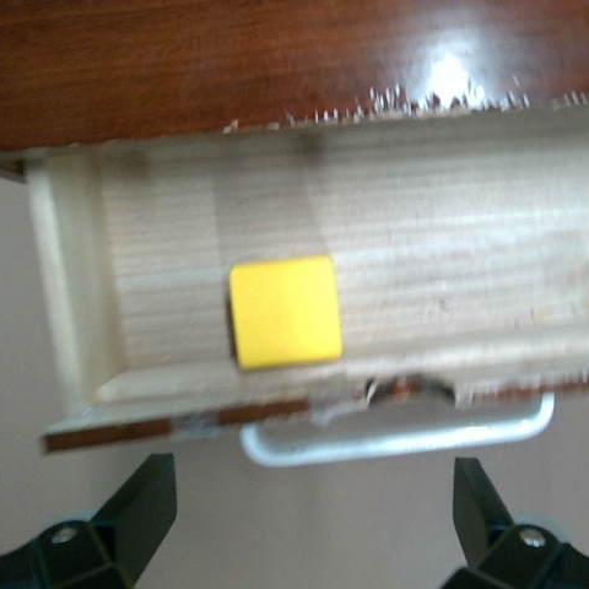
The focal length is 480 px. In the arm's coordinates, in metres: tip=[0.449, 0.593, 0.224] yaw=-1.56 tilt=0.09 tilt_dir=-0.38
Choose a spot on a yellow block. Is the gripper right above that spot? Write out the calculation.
Yellow block: at (282, 301)
Spot straight below the gripper: (321, 424)
Offset right in the picture ≈ -0.017 m
Offset up in the picture ≈ 0.056 m
Picture right, in the arm's axes = (cos(yaw), sin(yaw)) = (cos(-1.56), sin(-1.56)) = (0.011, -1.000)
Picture up, in the arm's axes = (-sin(yaw), cos(yaw)) = (1.000, 0.011)
Move = offset right · picture right + offset up · picture up = -0.017 · (0.011, -1.000) + 0.056 · (1.000, 0.011) = (0.056, 0.018) m
New position = tip + move = (0.449, 0.593) + (0.056, 0.018) = (0.505, 0.611) m
Length of the move = √(0.056² + 0.018²) = 0.059 m
Lined up (within 0.02 m)? 0.059 ≥ 0.02, so no
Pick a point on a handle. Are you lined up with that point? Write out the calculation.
Handle: at (474, 430)
Spot straight below the gripper: (321, 424)
Offset right in the picture ≈ 0.080 m
Offset up in the picture ≈ -0.015 m
Picture right, in the arm's axes = (cos(yaw), sin(yaw)) = (cos(-1.56), sin(-1.56)) = (0.011, -1.000)
Picture up, in the arm's axes = (-sin(yaw), cos(yaw)) = (1.000, 0.011)
Move = offset right · picture right + offset up · picture up = 0.080 · (0.011, -1.000) + (-0.015) · (1.000, 0.011) = (-0.014, -0.080) m
New position = tip + move = (0.449, 0.593) + (-0.014, -0.080) = (0.435, 0.513) m
Length of the move = √((-0.014)² + (-0.080)²) = 0.081 m
Lined up (within 0.02 m)? 0.081 ≥ 0.02, so no
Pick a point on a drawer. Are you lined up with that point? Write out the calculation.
Drawer: at (520, 252)
Spot straight below the gripper: (321, 424)
Offset right in the picture ≈ 0.114 m
Offset up in the picture ≈ 0.080 m
Picture right, in the arm's axes = (cos(yaw), sin(yaw)) = (cos(-1.56), sin(-1.56)) = (0.011, -1.000)
Picture up, in the arm's axes = (-sin(yaw), cos(yaw)) = (1.000, 0.011)
Move = offset right · picture right + offset up · picture up = 0.114 · (0.011, -1.000) + 0.080 · (1.000, 0.011) = (0.081, -0.113) m
New position = tip + move = (0.449, 0.593) + (0.081, -0.113) = (0.530, 0.480) m
Length of the move = √(0.081² + (-0.113)²) = 0.139 m
Lined up (within 0.02 m)? 0.139 ≥ 0.02, so no
